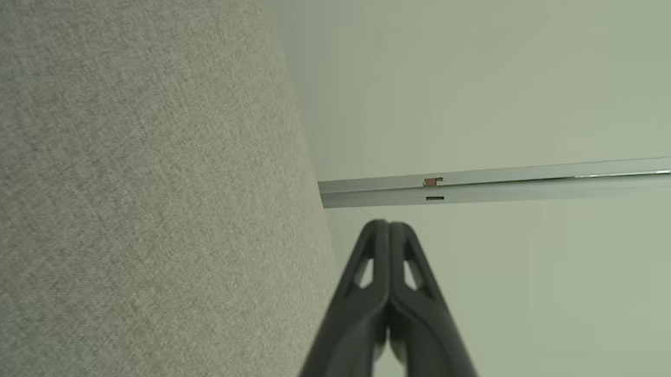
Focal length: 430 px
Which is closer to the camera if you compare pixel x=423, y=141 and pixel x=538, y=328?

pixel x=423, y=141

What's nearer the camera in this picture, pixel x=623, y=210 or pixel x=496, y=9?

pixel x=496, y=9

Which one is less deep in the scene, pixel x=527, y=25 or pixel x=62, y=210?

pixel x=62, y=210

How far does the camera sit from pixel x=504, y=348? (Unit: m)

around 0.955 m

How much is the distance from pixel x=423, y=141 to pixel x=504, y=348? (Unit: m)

around 0.581 m

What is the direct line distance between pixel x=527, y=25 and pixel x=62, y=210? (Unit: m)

around 0.582 m

